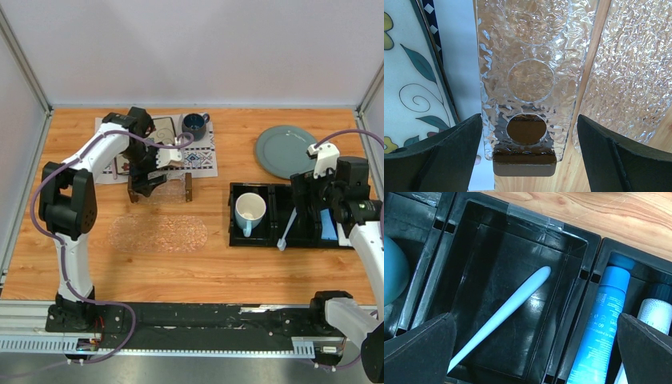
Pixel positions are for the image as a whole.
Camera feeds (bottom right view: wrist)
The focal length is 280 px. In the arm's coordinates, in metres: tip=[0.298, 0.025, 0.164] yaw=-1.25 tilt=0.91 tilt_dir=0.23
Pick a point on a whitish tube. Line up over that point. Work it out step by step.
Whitish tube: pixel (654, 315)
Where the gripper would land: (518, 309)
Gap right in the image: about 0.133 m
Gap up in the image: about -0.007 m
Image right, in the arm's axes = (cos(yaw), sin(yaw)) = (cos(-1.25), sin(-1.25)) = (0.315, -0.949)
Image up, in the arm's axes = (-sin(yaw), cos(yaw)) = (0.949, 0.315)
Move = gap right * image right + gap up * image up = 0.133 * (0.315, -0.949) + (-0.007) * (0.949, 0.315) = (0.035, -0.128) m
Goal = tip + move = (0.298, 0.025) + (0.035, -0.128) = (0.333, -0.103) m
Length of the move = sqrt(0.035^2 + (-0.128)^2) = 0.133 m
Lined up to begin with (within 0.02 m)? 0.133 >= 0.02, so no
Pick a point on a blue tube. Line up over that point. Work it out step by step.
Blue tube: pixel (599, 341)
Where the gripper would land: (518, 309)
Gap right in the image: about 0.075 m
Gap up in the image: about -0.030 m
Image right, in the arm's axes = (cos(yaw), sin(yaw)) = (cos(-1.25), sin(-1.25)) = (0.315, -0.949)
Image up, in the arm's axes = (-sin(yaw), cos(yaw)) = (0.949, 0.315)
Move = gap right * image right + gap up * image up = 0.075 * (0.315, -0.949) + (-0.030) * (0.949, 0.315) = (-0.005, -0.081) m
Goal = tip + move = (0.298, 0.025) + (-0.005, -0.081) = (0.293, -0.056) m
Length of the move = sqrt((-0.005)^2 + (-0.081)^2) = 0.081 m
Lined up to begin with (within 0.02 m)? 0.081 >= 0.02, so no
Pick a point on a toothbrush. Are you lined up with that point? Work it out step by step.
Toothbrush: pixel (504, 308)
Where the gripper would land: (518, 309)
Gap right in the image: about -0.013 m
Gap up in the image: about 0.001 m
Image right, in the arm's axes = (cos(yaw), sin(yaw)) = (cos(-1.25), sin(-1.25)) = (0.315, -0.949)
Image up, in the arm's axes = (-sin(yaw), cos(yaw)) = (0.949, 0.315)
Move = gap right * image right + gap up * image up = -0.013 * (0.315, -0.949) + 0.001 * (0.949, 0.315) = (-0.003, 0.013) m
Goal = tip + move = (0.298, 0.025) + (-0.003, 0.013) = (0.295, 0.038) m
Length of the move = sqrt((-0.003)^2 + 0.013^2) = 0.013 m
Lined up (within 0.02 m)? 0.013 < 0.02, so yes
